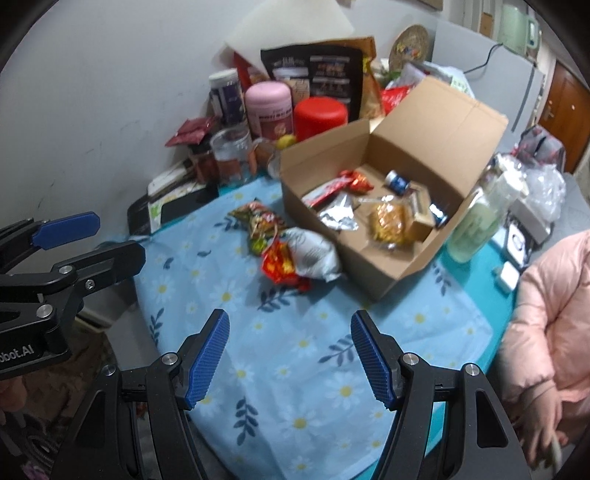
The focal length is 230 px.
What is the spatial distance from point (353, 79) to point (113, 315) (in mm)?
1153

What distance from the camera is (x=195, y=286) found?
353mm

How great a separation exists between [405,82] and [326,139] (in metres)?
0.413

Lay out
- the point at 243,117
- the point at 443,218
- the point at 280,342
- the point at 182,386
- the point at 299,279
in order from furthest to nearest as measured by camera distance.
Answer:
the point at 243,117, the point at 443,218, the point at 299,279, the point at 280,342, the point at 182,386

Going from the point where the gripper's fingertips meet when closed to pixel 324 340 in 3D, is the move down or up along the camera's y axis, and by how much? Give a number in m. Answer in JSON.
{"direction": "down", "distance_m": 0.088}

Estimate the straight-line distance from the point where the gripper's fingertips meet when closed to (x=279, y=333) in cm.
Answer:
19.7

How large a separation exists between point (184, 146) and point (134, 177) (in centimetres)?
15.5

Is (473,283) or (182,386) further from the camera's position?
(473,283)

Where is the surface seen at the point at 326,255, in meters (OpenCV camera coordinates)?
(0.047, 0.004, 0.291)

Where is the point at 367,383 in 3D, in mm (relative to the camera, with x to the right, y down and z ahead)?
(106, 179, 261)

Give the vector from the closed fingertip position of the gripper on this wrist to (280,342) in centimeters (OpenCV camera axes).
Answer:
(-1.5, 9.1, 17.3)

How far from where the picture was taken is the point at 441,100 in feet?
1.090

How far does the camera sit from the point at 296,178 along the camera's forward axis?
0.380m

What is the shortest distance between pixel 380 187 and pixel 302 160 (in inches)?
7.29

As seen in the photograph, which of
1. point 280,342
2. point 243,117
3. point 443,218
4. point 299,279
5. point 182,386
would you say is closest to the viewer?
point 182,386

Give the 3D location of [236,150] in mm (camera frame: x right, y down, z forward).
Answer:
(-102, -195, 395)

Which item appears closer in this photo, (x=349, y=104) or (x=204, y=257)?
(x=204, y=257)

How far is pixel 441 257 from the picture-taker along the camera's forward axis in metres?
0.351

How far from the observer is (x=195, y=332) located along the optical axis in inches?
12.23

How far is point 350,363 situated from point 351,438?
0.362 ft

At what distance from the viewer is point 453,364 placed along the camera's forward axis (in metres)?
0.252

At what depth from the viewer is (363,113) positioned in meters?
0.466

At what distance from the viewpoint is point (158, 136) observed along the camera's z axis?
17.13 inches

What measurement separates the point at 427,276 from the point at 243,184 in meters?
0.402

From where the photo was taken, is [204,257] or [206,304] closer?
[206,304]

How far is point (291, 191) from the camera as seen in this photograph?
33.5cm

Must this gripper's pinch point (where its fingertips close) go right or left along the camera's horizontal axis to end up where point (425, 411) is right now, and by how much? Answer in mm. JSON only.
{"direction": "right", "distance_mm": 39}
